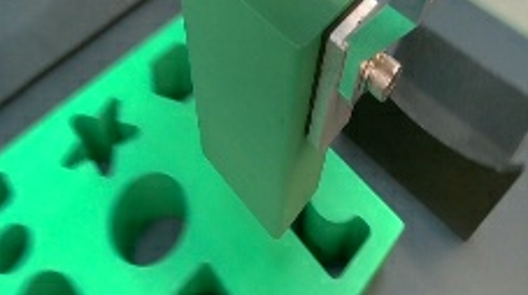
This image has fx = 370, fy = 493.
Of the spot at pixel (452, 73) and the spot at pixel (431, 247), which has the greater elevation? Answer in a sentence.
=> Of the spot at pixel (452, 73) and the spot at pixel (431, 247), the spot at pixel (452, 73) is higher.
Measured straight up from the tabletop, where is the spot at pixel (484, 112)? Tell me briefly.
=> The spot at pixel (484, 112) is 16 millimeters above the tabletop.
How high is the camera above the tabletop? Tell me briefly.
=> The lens's height over the tabletop is 267 millimeters.
